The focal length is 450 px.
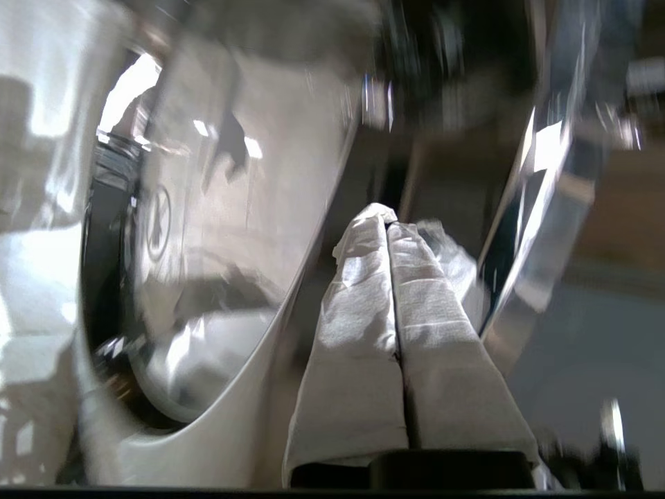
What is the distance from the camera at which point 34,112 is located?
2.508 feet

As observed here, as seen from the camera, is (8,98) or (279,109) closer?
(8,98)

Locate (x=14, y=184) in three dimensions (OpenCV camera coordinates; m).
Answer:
(-0.501, -0.104, 0.717)

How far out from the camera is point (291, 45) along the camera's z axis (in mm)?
919

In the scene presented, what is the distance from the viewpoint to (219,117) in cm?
97.0

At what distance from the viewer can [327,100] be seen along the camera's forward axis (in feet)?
3.744

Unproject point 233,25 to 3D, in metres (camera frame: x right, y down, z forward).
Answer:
(-0.180, -0.409, 0.823)

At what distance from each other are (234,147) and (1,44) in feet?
1.398

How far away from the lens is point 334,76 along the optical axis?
1122 mm

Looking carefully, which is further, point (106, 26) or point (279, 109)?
point (279, 109)

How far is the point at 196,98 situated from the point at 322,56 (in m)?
0.287

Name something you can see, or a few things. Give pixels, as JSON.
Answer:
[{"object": "open door", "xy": [524, 264]}]

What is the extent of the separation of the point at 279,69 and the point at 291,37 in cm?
16.5

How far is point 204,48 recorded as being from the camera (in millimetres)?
928

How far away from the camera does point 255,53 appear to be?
0.957 m

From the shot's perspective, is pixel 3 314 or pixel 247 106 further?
pixel 247 106

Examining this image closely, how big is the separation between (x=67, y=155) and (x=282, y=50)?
1.527 feet

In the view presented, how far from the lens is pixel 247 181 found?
1.024 m
